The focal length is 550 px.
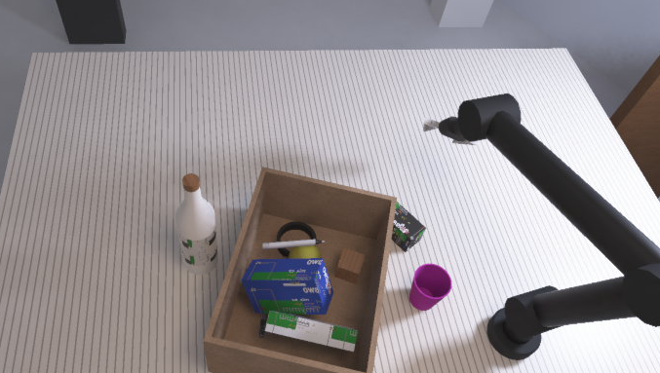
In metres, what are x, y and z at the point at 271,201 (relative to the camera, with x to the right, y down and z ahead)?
(-0.135, 0.034, 1.270)

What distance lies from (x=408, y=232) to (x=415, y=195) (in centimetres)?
16.8

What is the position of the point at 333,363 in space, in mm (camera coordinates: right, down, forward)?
(8, 364, 1127)

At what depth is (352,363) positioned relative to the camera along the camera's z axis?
113.2 centimetres

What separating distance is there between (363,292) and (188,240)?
40.4 centimetres

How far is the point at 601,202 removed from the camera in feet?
2.910

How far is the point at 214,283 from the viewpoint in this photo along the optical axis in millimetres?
1199

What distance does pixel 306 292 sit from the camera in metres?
1.070

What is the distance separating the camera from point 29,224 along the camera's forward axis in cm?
122.5

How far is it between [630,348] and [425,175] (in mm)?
614

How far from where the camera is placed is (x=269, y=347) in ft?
3.707

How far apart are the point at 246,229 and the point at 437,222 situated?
517 mm

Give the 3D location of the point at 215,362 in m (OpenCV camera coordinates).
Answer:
(-0.215, 0.333, 1.033)

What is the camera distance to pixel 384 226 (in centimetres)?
120.2

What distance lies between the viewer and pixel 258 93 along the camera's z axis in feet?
5.108

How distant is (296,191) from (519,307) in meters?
0.519

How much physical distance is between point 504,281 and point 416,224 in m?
0.248

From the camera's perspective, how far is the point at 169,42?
272.3 centimetres
